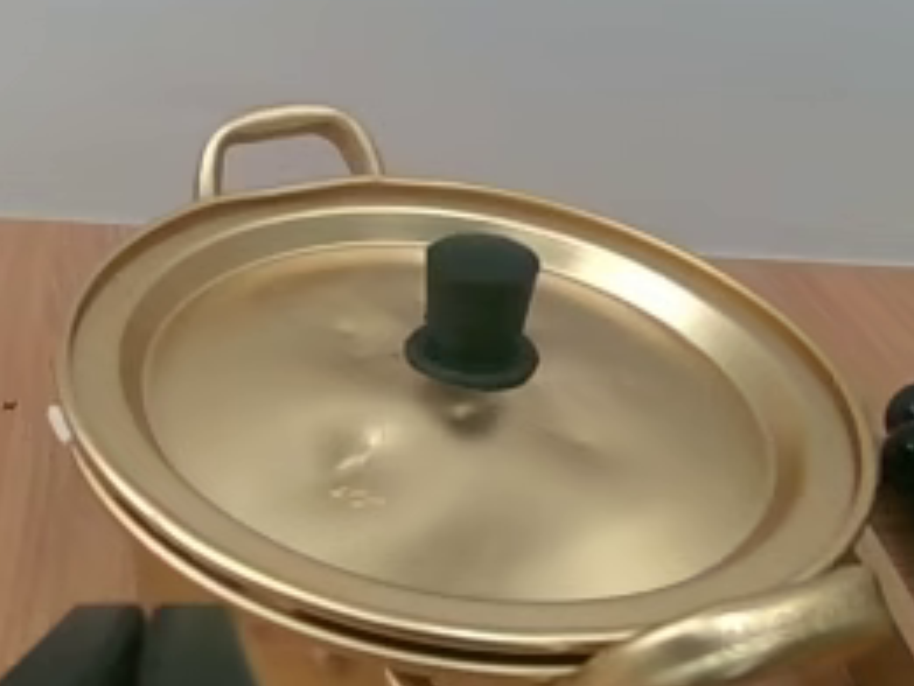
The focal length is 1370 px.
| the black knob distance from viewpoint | 28.2 cm |
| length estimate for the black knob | 3.1 cm |
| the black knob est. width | 2.1 cm |
